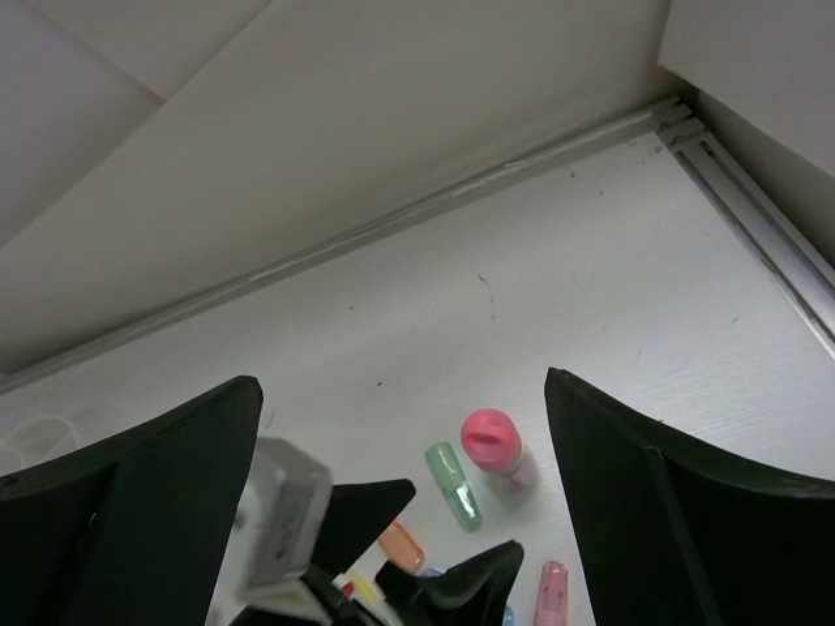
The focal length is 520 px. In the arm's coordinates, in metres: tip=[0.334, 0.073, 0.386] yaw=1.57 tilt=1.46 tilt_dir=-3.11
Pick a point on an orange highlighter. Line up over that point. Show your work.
Orange highlighter: at (398, 544)
Going straight down, the gripper lands at: (550, 561)
Gap right in the picture ≈ -0.133 m
Gap up in the picture ≈ 0.021 m
Picture right, in the arm's axes = (cos(yaw), sin(yaw)) = (cos(1.57), sin(1.57)) = (0.001, 1.000)
Picture up, in the arm's axes = (-sin(yaw), cos(yaw)) = (-1.000, 0.001)
Move = gap right × picture right + gap up × picture up = -0.133 × (0.001, 1.000) + 0.021 × (-1.000, 0.001) = (-0.021, -0.133) m
Goal = tip + move = (0.334, 0.073) + (-0.021, -0.133) = (0.313, -0.060) m
Distance to move = √((-0.021)² + (-0.133)²) = 0.135 m
Lined up before the move (within 0.02 m)? 0.135 ≥ 0.02, so no
